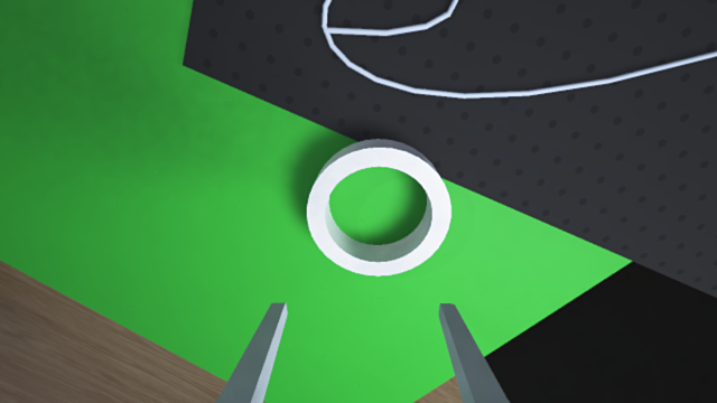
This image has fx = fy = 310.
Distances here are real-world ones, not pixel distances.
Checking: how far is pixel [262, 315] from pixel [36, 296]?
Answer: roughly 164.8 cm
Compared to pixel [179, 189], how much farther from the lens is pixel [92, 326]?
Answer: It's 111.9 cm farther away.
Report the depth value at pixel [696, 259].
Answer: Estimated at 24.8 cm.
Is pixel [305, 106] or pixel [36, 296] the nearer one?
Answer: Pixel [305, 106] is closer.
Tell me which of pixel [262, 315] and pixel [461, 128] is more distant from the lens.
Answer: My answer is pixel [262, 315].
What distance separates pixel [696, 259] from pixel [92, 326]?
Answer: It's about 190.1 cm.
